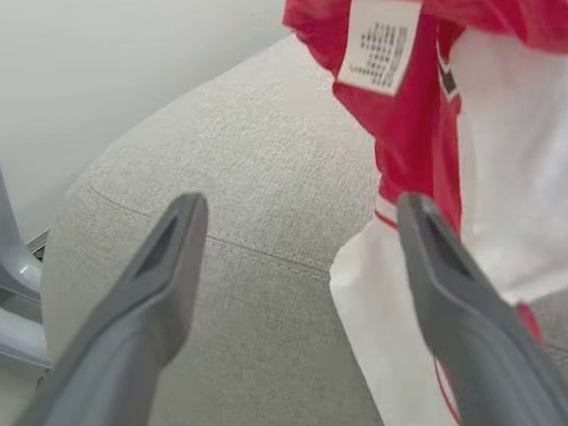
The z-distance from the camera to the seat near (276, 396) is 32 centimetres.
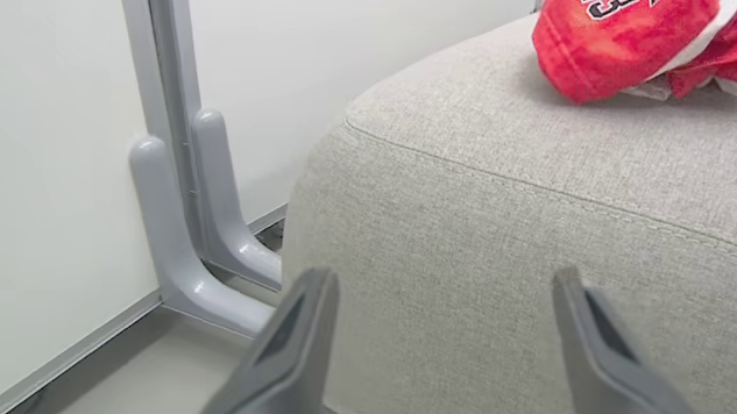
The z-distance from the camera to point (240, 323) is 59 centimetres.
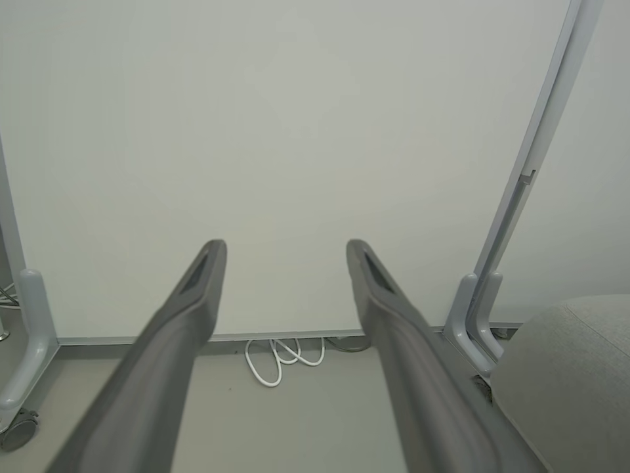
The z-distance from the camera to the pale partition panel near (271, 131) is 55 centimetres.
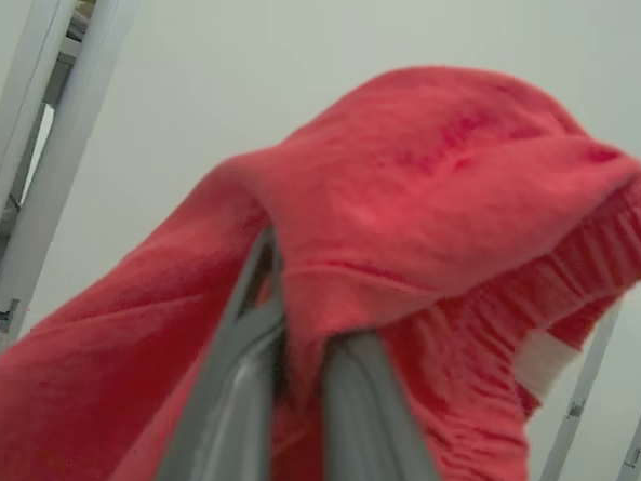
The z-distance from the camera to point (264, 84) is 57 centimetres.
